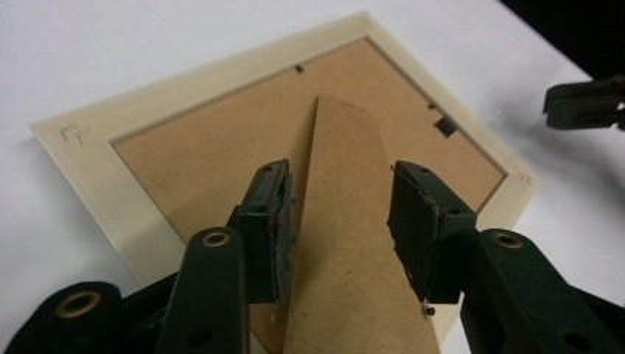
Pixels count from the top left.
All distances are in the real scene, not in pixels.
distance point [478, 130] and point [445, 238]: approx 0.207 m
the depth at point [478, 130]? 0.248 m from the camera.
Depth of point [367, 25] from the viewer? Point [367, 25] sits about 0.268 m away.
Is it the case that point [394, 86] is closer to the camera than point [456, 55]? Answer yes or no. Yes.
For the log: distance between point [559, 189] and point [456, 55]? My estimate is 0.160 m.
